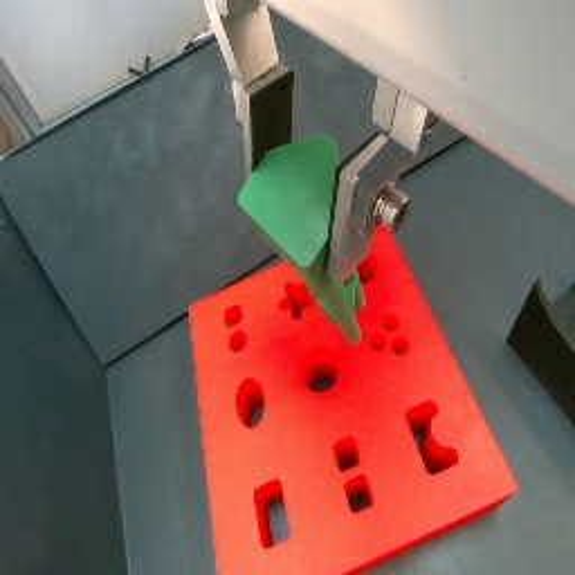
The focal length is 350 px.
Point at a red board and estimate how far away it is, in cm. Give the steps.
Position in the image: (369, 452)
Edges: (206, 470), (452, 355)
Size in the image = sqrt((452 - 206)^2 + (470 - 355)^2) = 272 px
True size: about 23.0 cm
Distance = focal length * true size / size in the image = 350 * 23.0 / 272 = 29.6 cm
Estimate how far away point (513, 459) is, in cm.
30.9
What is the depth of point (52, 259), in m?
0.411
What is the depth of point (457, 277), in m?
0.399
